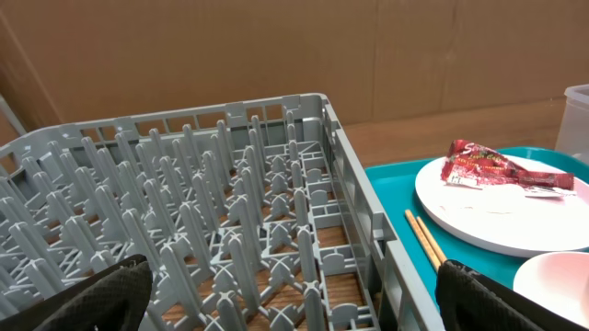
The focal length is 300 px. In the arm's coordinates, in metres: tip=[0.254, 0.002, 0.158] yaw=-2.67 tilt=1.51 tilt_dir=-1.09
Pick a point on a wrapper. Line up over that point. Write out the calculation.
Wrapper: pixel (497, 167)
Spot straight below the gripper: below the image
Error right in the image ~ 0.245 m
Error up in the image ~ 0.263 m
Image right, in the arm's axes = (cos(yaw), sin(yaw)) = (cos(-2.67), sin(-2.67)) = (-0.891, -0.454)
Image up, in the arm's axes = (-sin(yaw), cos(yaw)) = (0.454, -0.891)
Move = error right * image right + error up * image up = 0.245 * (-0.891, -0.454) + 0.263 * (0.454, -0.891) = (-0.099, -0.346) m
New position = tip + move = (0.254, 0.002) + (-0.099, -0.346) = (0.155, -0.344) m
Distance to move = sqrt((-0.099)**2 + (-0.346)**2) = 0.360 m
Lined up before the move (within 0.02 m)? 0.360 >= 0.02, so no
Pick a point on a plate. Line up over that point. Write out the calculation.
Plate: pixel (515, 225)
Spot straight below the gripper: below the image
Error right in the image ~ 0.219 m
Error up in the image ~ 0.176 m
Image right, in the arm's axes = (cos(yaw), sin(yaw)) = (cos(-2.67), sin(-2.67)) = (-0.891, -0.454)
Image up, in the arm's axes = (-sin(yaw), cos(yaw)) = (0.454, -0.891)
Move = error right * image right + error up * image up = 0.219 * (-0.891, -0.454) + 0.176 * (0.454, -0.891) = (-0.115, -0.256) m
New position = tip + move = (0.254, 0.002) + (-0.115, -0.256) = (0.139, -0.254) m
Distance to move = sqrt((-0.115)**2 + (-0.256)**2) = 0.281 m
Lined up before the move (within 0.02 m)? 0.281 >= 0.02, so no
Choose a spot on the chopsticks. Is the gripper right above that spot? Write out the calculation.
Chopsticks: pixel (423, 241)
Spot straight below the gripper: below the image
Error right in the image ~ 0.120 m
Error up in the image ~ 0.168 m
Image right, in the arm's axes = (cos(yaw), sin(yaw)) = (cos(-2.67), sin(-2.67)) = (-0.891, -0.454)
Image up, in the arm's axes = (-sin(yaw), cos(yaw)) = (0.454, -0.891)
Move = error right * image right + error up * image up = 0.120 * (-0.891, -0.454) + 0.168 * (0.454, -0.891) = (-0.031, -0.204) m
New position = tip + move = (0.254, 0.002) + (-0.031, -0.204) = (0.223, -0.202) m
Distance to move = sqrt((-0.031)**2 + (-0.204)**2) = 0.206 m
Lined up (within 0.02 m)? 0.206 >= 0.02, so no
